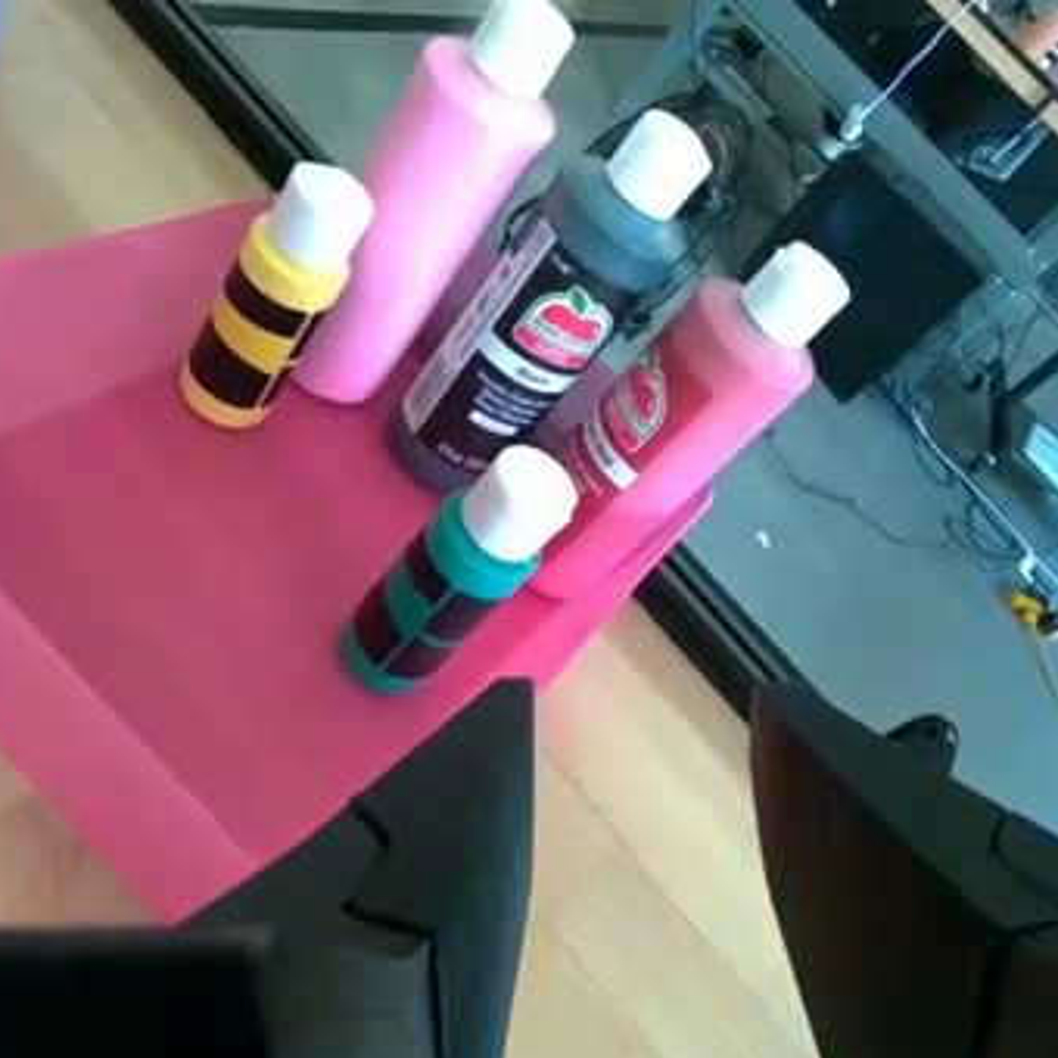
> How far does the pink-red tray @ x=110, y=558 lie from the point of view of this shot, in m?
0.311 m
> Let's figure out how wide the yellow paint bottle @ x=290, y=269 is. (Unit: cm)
3.1 cm
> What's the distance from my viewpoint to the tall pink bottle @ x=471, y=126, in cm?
31.8 cm
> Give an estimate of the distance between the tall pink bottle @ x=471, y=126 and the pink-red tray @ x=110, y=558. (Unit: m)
0.176 m
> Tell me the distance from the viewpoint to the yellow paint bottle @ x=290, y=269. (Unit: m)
0.319 m
